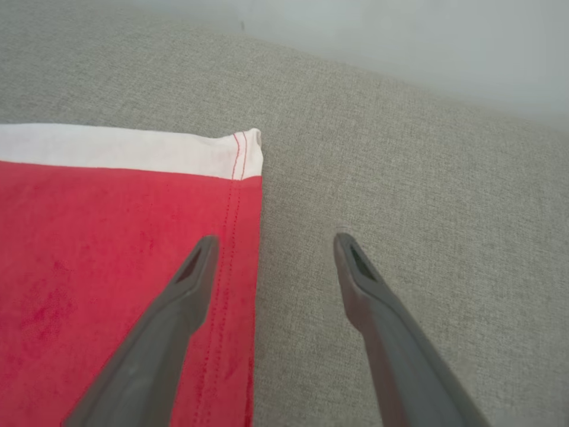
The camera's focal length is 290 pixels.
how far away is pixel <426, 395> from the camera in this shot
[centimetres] 5.4 centimetres
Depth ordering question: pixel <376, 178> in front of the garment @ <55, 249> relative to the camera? no
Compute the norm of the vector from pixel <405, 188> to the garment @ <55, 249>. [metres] 0.203 metres
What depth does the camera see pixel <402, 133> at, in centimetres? 21.3 centimetres
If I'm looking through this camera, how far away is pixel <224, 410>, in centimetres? 12.3 centimetres
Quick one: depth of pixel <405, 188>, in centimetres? 18.7 centimetres
